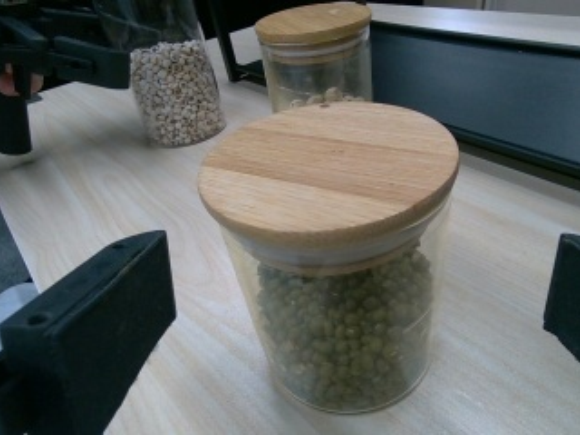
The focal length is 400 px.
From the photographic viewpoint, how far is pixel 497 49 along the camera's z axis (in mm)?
412

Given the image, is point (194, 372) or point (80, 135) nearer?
point (194, 372)

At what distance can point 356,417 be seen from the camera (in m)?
0.16

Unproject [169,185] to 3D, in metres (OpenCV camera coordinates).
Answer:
(-0.098, -0.026, 0.331)

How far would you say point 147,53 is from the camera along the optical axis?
335mm

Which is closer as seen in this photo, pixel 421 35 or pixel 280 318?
pixel 280 318

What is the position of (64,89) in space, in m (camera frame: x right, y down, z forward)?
(-0.323, -0.184, 0.590)

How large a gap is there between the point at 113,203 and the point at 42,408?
0.936 ft

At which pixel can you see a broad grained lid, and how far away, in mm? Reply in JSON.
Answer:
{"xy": [327, 167], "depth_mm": 128}

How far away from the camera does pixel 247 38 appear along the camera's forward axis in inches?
24.85

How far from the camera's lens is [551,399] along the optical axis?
0.15 metres

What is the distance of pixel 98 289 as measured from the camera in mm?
67

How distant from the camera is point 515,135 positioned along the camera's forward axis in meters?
0.28

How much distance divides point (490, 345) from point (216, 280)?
0.495 ft

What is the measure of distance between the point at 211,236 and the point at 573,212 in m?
0.23

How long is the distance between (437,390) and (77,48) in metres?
0.34

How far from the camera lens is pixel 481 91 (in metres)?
0.34

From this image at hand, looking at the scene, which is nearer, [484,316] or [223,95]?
[484,316]
